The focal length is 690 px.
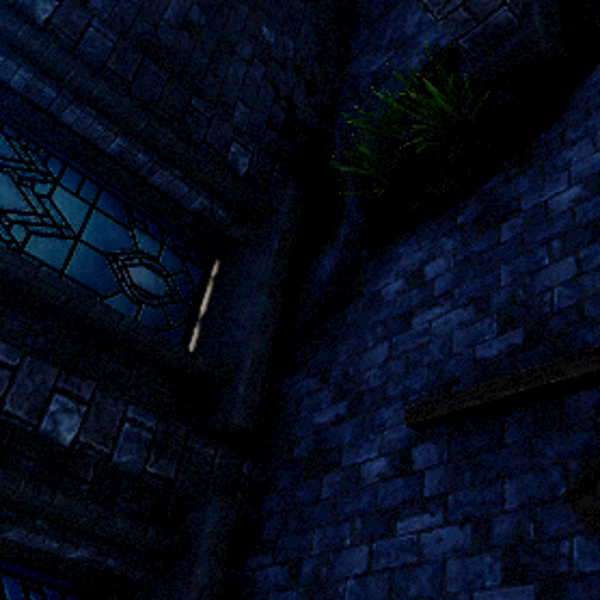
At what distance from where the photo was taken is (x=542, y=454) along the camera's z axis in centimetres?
342

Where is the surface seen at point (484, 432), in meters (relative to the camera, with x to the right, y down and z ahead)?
(1.06, 0.76, 3.81)

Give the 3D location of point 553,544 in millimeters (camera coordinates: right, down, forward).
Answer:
(1210, 1164, 3112)

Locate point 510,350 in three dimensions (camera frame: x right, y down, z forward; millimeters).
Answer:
(1264, 308, 3980)

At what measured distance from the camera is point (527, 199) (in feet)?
15.0

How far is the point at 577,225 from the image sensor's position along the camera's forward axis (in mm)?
4091

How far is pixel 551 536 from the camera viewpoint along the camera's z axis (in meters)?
3.14

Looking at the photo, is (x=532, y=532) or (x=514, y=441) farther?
(x=514, y=441)

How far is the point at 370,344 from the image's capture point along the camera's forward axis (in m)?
5.13

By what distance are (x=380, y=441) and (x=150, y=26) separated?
14.2 ft

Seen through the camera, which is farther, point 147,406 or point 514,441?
point 147,406

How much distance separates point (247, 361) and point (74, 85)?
243 centimetres

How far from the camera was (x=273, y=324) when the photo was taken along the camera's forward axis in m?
5.48

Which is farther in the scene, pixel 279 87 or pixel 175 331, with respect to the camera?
pixel 279 87

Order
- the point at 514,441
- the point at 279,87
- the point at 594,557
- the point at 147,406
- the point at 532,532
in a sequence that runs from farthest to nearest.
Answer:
the point at 279,87, the point at 147,406, the point at 514,441, the point at 532,532, the point at 594,557

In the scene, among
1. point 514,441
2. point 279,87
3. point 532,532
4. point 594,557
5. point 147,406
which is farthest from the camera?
point 279,87

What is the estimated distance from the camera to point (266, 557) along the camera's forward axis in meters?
4.76

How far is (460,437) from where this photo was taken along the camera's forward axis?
3929 mm

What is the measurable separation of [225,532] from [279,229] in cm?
261

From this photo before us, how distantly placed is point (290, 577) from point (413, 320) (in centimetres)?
192

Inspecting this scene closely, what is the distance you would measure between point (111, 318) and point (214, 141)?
232cm

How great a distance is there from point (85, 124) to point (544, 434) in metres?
4.12

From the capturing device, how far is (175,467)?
4783 mm
